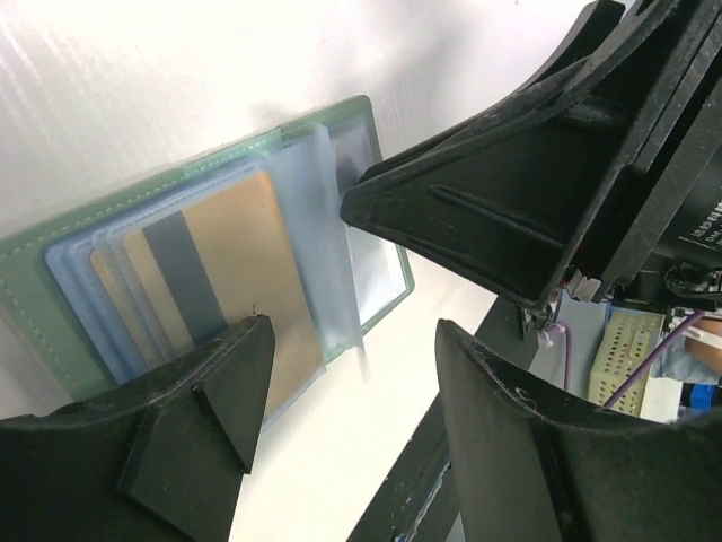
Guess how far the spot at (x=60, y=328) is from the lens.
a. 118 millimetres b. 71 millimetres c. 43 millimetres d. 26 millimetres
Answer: a
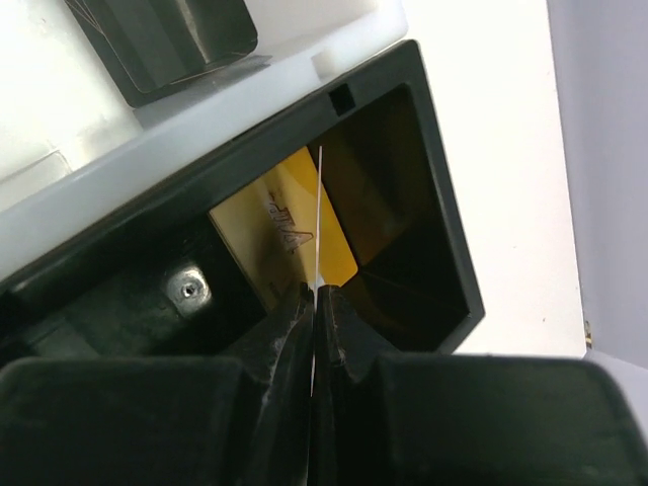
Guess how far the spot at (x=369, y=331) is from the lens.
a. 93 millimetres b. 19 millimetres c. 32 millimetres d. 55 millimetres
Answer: a
